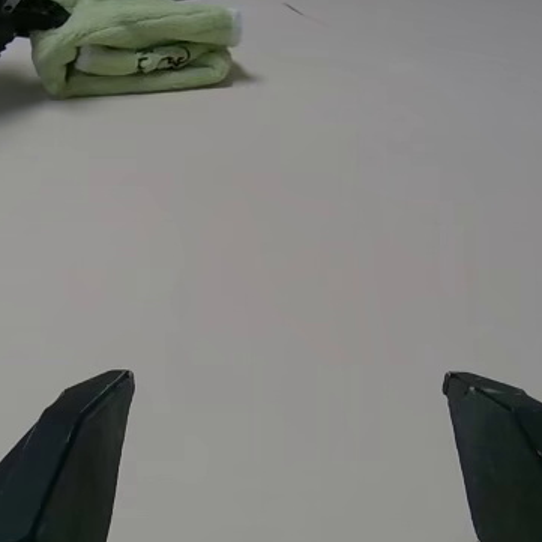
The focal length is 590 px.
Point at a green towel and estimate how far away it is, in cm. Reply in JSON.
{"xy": [128, 39], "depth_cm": 43.6}
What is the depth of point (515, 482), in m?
0.090
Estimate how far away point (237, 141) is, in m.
0.399
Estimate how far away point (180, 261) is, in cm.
28.8
